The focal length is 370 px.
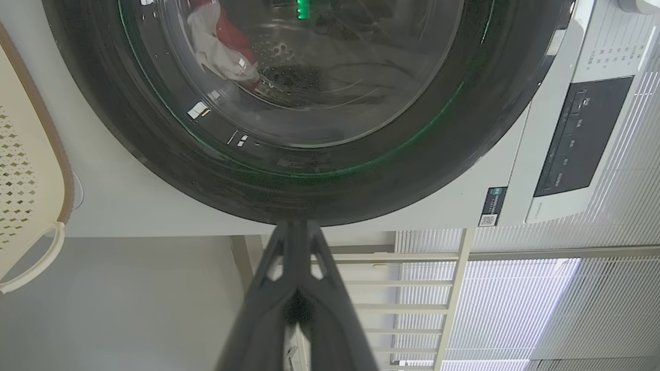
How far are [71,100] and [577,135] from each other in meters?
0.587

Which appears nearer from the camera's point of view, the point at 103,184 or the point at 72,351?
the point at 103,184

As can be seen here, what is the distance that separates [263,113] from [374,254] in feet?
4.407

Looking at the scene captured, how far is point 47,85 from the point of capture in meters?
0.373

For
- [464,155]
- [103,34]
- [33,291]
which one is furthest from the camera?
[33,291]

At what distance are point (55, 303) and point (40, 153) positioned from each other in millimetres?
302

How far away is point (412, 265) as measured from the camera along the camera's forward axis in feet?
5.542

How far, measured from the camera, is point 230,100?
40.1 cm

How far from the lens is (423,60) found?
0.375 meters

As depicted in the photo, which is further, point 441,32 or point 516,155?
point 516,155

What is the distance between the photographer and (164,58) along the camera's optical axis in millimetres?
353

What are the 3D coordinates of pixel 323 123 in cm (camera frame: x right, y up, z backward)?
(-0.8, 7.2, -42.5)

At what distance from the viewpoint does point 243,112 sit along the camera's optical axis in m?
0.406

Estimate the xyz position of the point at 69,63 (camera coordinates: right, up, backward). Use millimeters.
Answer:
(-252, 118, -322)

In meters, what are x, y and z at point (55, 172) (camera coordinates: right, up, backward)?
(-0.336, 0.015, -0.412)

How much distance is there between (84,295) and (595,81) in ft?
2.742

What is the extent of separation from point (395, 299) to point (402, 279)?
128 mm

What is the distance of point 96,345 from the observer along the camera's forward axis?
66.5 centimetres

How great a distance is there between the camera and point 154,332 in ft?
2.945

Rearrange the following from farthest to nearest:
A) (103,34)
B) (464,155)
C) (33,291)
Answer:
(33,291), (464,155), (103,34)

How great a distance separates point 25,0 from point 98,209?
0.873 feet

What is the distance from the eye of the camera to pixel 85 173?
438mm

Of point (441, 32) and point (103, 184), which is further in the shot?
point (103, 184)
